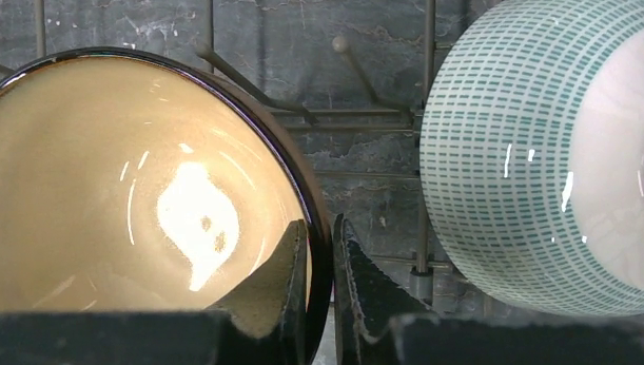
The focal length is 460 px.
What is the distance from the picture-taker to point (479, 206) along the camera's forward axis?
0.421 ft

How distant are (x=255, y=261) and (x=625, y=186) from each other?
0.13 m

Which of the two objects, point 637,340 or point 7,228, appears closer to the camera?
point 637,340

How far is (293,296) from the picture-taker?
86 mm

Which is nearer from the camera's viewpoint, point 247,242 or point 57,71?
point 57,71

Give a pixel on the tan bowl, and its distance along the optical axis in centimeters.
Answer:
(114, 198), 18.3 centimeters

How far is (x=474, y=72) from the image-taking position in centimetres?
13.0

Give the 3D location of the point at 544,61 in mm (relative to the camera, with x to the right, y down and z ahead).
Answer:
(57, -31, 116)

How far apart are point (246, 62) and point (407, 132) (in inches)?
3.93

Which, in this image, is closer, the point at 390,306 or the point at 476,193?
the point at 390,306

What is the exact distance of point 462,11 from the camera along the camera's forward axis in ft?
0.73

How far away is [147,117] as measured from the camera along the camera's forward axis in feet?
0.53

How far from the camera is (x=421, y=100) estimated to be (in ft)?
0.77

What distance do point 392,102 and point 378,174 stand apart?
0.126 ft

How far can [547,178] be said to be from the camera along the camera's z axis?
11.4 centimetres

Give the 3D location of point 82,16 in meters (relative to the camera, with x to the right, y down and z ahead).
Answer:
(-0.153, -0.106, 0.290)

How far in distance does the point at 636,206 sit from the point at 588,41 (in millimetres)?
42

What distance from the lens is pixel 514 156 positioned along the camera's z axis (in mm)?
118
